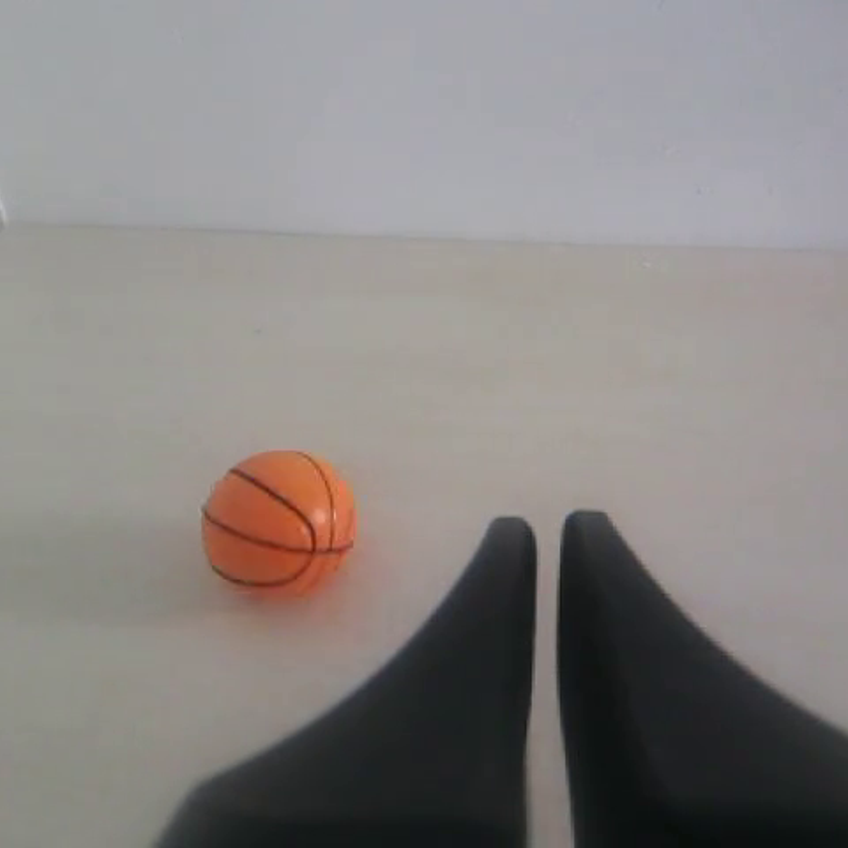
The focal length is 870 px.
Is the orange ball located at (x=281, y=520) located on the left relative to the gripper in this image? Yes
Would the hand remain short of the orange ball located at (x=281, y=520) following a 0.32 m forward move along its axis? No
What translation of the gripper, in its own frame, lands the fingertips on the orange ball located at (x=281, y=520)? 0.108 m left, 0.102 m down, 0.208 m forward
